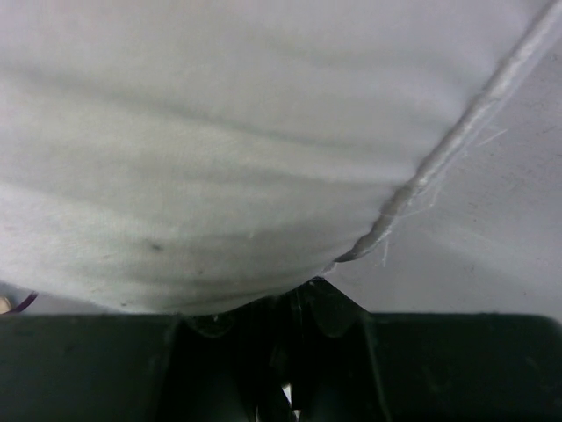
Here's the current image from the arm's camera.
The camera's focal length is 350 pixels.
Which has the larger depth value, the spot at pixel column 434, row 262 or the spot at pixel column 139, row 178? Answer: The spot at pixel column 434, row 262
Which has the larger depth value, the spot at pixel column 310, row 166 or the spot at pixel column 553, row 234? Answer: The spot at pixel column 553, row 234
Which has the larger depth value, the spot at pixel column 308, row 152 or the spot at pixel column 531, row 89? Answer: The spot at pixel column 531, row 89
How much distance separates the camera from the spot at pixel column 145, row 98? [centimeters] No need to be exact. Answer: 6 cm
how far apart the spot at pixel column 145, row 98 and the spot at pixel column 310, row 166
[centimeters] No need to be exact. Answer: 3 cm
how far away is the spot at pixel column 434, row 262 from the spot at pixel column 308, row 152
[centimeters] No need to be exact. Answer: 9 cm
